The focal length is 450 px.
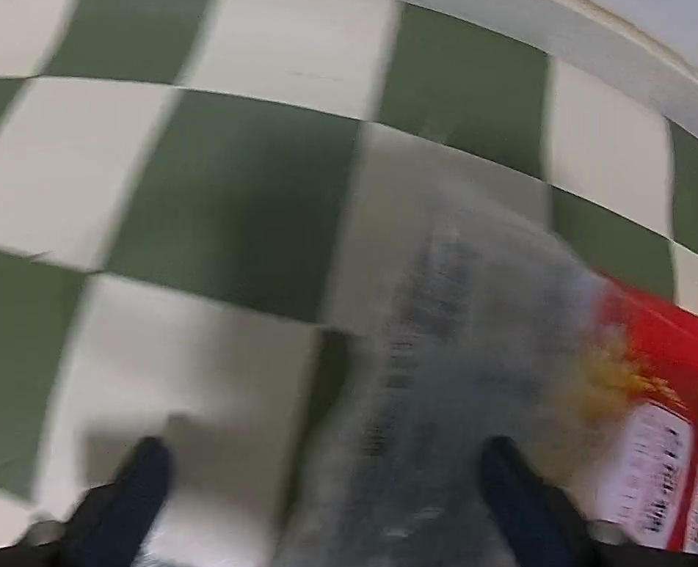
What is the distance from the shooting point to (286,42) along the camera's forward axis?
0.604 ft

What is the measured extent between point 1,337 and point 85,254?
0.046 m

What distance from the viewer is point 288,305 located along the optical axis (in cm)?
14.6

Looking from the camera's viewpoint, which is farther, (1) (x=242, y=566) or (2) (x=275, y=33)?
(2) (x=275, y=33)

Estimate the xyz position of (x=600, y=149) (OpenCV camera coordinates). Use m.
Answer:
(0.128, -0.070, 0.196)

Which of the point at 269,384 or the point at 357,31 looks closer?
the point at 269,384

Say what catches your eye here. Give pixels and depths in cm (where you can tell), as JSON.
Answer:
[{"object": "clear plastic bag", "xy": [431, 451]}, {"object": "green-and-cream checked tablecloth", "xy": [188, 165], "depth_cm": 15.8}]

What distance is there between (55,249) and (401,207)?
5.12 inches

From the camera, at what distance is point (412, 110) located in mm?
180

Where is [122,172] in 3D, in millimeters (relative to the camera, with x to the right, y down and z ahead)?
(-85, -44, 153)

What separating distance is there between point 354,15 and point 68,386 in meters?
0.206

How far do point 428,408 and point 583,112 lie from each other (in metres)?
0.178

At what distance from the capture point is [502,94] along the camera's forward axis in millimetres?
193

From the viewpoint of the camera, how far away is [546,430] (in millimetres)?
133

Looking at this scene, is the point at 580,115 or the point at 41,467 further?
the point at 580,115

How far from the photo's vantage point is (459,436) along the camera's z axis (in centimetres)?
12.8

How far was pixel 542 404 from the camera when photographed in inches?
5.37

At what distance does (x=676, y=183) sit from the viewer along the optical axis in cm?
20.3
